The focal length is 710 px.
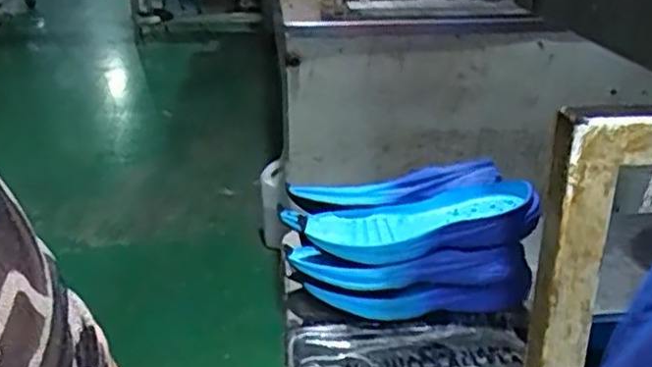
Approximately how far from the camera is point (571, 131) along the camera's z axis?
0.343 metres

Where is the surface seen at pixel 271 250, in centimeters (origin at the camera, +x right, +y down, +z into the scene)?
(-16.9, 20.9, 220.4)

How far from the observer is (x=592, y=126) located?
34.1cm

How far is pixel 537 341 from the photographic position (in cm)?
39.4

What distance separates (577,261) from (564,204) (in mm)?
34

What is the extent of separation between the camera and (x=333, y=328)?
0.725 m

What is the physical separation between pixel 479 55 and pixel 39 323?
1.424 meters

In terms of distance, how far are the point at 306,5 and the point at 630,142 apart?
5.081 feet

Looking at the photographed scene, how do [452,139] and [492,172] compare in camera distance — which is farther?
[452,139]

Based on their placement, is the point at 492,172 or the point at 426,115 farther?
the point at 426,115

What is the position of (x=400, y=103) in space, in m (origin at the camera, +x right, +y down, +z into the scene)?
(0.170, -0.184, 1.629)

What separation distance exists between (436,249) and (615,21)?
27.8cm

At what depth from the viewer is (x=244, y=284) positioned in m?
2.216

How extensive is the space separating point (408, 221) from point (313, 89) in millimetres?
832

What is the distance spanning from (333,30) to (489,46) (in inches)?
13.76

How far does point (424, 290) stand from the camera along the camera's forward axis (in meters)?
0.734

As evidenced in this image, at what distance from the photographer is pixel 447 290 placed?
0.736m

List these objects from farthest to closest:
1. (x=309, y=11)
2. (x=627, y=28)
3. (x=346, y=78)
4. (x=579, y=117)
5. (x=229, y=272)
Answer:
(x=229, y=272)
(x=309, y=11)
(x=346, y=78)
(x=627, y=28)
(x=579, y=117)

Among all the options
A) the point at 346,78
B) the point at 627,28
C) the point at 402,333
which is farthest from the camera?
the point at 346,78

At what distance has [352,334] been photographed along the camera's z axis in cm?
71.9

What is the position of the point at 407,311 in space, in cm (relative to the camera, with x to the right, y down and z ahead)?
(8.5, 13.4, 73.8)

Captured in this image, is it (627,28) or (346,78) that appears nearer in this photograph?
(627,28)

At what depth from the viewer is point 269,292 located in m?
2.129
